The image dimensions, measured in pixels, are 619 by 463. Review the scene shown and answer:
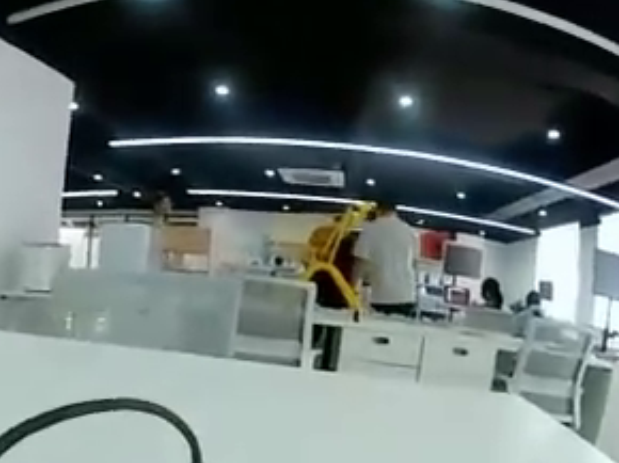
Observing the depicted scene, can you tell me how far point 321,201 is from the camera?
18.945ft

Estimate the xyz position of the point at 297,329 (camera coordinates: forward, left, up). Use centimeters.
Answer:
(205.2, 5.1, -44.8)

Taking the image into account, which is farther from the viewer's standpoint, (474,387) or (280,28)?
(280,28)

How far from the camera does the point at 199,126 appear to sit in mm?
5000

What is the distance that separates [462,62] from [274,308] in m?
2.599

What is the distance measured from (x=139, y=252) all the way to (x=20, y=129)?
4.790ft

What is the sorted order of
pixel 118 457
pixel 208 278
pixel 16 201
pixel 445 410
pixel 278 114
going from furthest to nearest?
pixel 278 114
pixel 16 201
pixel 208 278
pixel 445 410
pixel 118 457

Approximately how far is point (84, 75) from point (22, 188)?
5.085 feet

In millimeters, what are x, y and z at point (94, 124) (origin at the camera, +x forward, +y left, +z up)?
(4735, 2333, 1345)

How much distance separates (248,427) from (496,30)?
10.561ft

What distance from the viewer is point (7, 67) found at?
242.8 centimetres

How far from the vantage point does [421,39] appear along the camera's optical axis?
3.123 m

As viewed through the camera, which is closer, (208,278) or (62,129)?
(208,278)

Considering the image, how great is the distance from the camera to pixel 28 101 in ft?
8.859

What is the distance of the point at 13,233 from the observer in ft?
8.422

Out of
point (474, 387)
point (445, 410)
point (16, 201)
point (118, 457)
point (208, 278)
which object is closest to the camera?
point (118, 457)

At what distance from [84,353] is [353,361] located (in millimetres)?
1524

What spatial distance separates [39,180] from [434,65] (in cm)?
316.9

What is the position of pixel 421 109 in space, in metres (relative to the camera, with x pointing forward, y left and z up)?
(4.293, -1.146, 1.225)

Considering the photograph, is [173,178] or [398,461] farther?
[173,178]

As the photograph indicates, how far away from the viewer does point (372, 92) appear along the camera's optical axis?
13.509 ft

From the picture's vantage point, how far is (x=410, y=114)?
14.527 ft

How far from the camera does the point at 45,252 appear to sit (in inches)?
88.10
